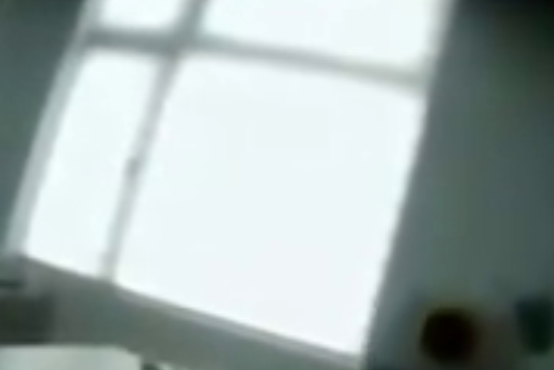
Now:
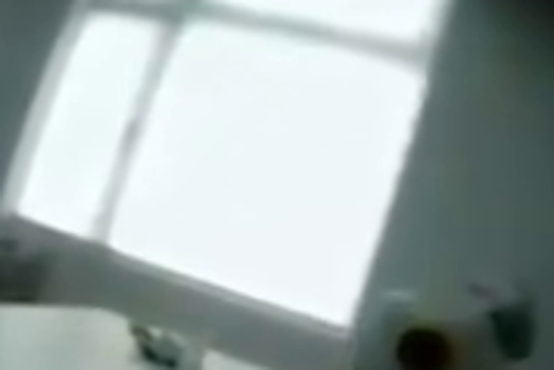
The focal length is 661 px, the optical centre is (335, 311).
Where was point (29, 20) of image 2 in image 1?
[27, 59]
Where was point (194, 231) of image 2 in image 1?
[200, 265]
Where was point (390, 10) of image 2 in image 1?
[386, 37]
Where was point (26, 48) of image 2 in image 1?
[25, 88]
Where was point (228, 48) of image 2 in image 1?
[227, 80]
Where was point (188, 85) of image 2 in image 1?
[189, 119]
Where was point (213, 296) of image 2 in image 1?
[222, 330]
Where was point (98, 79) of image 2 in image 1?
[98, 116]
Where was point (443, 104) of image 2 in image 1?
[443, 127]
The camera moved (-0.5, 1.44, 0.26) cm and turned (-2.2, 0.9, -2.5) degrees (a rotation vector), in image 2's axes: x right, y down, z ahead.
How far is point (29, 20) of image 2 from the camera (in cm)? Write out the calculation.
Same point in image 1: (27, 59)
Lens distortion: too large to triangulate
Depth ≈ 264.9 cm
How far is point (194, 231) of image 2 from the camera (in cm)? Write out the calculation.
Same point in image 1: (200, 265)
Lens distortion: small
Corrected for the turn = (200, 265) rotated by (2.2, -0.9, 2.5) degrees = (191, 233)
Disparity in x = 191 − 194 = -3 px, too small to triangulate
Depth ≈ 259.0 cm
